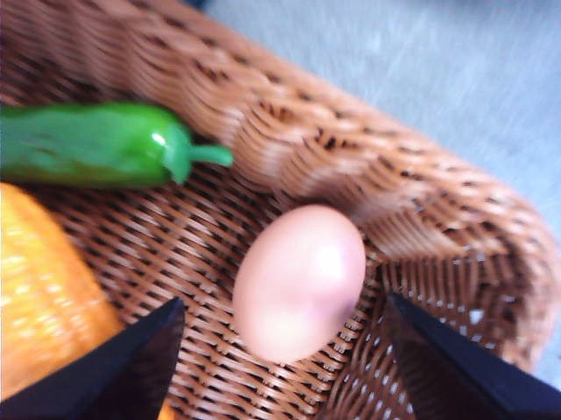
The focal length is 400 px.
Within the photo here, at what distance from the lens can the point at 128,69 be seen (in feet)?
0.457

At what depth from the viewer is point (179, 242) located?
0.172 m

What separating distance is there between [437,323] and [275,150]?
0.245 ft

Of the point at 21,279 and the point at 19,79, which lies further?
the point at 19,79

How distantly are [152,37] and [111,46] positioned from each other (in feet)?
0.075

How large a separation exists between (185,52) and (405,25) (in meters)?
0.110

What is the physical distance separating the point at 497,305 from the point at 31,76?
0.198 m

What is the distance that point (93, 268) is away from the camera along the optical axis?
0.170m

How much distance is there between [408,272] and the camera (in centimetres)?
16.7

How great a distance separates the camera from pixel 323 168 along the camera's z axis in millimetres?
135

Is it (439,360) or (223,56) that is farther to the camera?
(223,56)

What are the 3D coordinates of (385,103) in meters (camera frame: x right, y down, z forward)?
(0.043, -0.048, 0.182)

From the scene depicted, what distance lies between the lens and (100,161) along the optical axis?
0.136 metres

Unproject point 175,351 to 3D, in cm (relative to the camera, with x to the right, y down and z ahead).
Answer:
(-3.3, 4.1, 11.5)

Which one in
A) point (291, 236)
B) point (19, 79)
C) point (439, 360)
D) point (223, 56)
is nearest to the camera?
point (439, 360)

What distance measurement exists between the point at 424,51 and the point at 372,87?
28 millimetres

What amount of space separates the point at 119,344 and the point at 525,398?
0.084 meters

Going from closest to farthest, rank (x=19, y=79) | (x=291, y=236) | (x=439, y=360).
1. (x=439, y=360)
2. (x=291, y=236)
3. (x=19, y=79)

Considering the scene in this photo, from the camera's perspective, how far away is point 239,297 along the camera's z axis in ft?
0.465

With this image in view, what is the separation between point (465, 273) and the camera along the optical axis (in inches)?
5.58

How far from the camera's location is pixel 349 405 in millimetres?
164

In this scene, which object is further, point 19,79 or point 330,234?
point 19,79

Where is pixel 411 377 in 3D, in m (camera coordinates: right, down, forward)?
(0.032, 0.045, 0.106)
